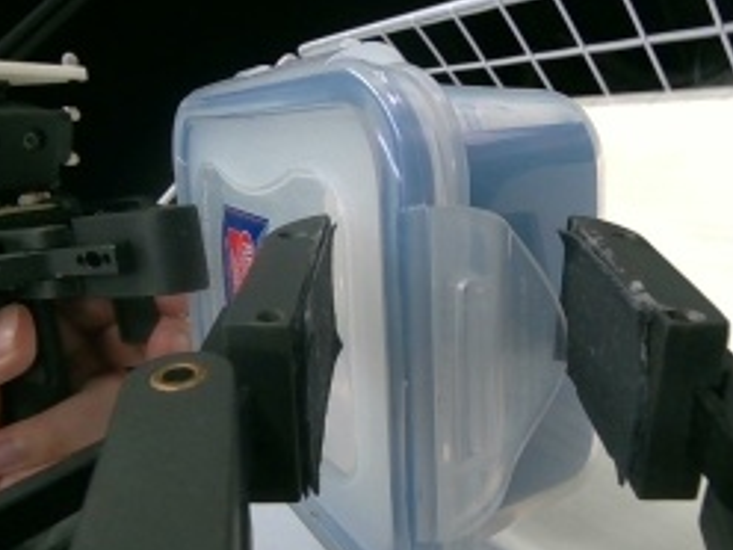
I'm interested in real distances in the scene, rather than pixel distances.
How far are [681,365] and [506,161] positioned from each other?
4.7cm

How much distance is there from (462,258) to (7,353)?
6.30 inches

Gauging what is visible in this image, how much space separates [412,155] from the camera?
89 mm

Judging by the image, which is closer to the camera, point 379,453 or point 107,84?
point 379,453

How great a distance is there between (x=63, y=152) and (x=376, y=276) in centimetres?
20.8

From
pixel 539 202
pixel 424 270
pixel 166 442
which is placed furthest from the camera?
pixel 539 202

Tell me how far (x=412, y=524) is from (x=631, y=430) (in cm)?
4.0

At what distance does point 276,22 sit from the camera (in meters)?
1.24

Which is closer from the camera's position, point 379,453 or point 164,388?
point 164,388

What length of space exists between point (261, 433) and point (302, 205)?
65 mm

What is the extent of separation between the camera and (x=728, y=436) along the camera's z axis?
0.215 ft

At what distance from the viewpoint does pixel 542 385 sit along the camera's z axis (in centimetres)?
11.3

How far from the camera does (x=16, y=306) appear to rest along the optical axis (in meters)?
0.20

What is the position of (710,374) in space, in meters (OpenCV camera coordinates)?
(0.039, 0.011, 0.071)

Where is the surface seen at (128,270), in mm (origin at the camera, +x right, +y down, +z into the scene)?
(-63, -1, 177)

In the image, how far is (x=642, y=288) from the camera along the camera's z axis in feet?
0.26

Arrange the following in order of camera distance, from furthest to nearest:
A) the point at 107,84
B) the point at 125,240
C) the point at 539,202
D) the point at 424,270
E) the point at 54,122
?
the point at 107,84 > the point at 54,122 > the point at 125,240 > the point at 539,202 > the point at 424,270

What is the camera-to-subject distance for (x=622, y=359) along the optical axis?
81 millimetres

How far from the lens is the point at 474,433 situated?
0.324 ft

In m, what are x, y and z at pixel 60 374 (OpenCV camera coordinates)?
(-0.104, 0.034, 0.229)

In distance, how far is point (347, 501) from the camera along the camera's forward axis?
128mm

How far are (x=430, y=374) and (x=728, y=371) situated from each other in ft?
0.13
